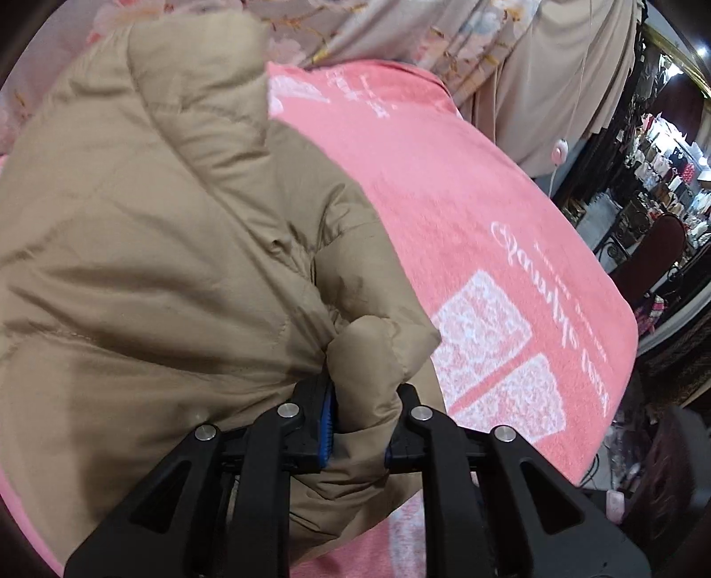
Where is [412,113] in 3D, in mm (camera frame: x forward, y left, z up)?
(503, -125, 383)

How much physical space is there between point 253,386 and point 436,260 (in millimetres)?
206

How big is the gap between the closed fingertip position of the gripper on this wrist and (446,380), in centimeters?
9.9

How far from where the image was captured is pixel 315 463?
0.062m

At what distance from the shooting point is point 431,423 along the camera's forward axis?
7.2 centimetres

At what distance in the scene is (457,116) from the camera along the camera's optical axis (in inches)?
25.74

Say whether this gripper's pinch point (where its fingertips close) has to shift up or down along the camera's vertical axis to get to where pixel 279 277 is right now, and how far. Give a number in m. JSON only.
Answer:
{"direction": "up", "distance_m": 0.040}

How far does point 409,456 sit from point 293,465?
32 mm

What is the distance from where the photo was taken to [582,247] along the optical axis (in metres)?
0.413

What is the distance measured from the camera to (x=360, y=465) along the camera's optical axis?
0.248 feet

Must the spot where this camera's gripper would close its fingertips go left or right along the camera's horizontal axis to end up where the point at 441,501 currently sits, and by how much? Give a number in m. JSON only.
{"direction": "right", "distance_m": 0.019}

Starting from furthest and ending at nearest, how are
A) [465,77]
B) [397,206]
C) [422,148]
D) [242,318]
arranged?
[465,77] > [422,148] > [397,206] > [242,318]

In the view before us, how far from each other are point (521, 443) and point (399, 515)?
0.125 meters

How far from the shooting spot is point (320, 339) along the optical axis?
0.120 metres

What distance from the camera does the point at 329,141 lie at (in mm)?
346

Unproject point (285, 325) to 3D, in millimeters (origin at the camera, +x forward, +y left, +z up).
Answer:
(118, 31, -17)

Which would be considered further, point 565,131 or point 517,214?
point 565,131

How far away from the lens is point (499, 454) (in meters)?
0.056

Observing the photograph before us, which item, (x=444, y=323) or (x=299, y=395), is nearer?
(x=299, y=395)

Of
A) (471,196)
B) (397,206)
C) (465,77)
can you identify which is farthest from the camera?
(465,77)

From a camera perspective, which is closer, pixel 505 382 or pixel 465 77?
pixel 505 382

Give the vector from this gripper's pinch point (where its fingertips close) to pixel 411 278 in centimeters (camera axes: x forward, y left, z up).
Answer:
(11.0, -5.0, 4.4)

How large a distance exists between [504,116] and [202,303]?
0.983 metres

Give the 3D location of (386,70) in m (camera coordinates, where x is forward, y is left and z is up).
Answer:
(0.559, -0.084, 0.581)

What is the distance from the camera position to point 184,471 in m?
0.050

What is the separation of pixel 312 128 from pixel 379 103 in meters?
0.239

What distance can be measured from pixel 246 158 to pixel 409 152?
1.066 feet
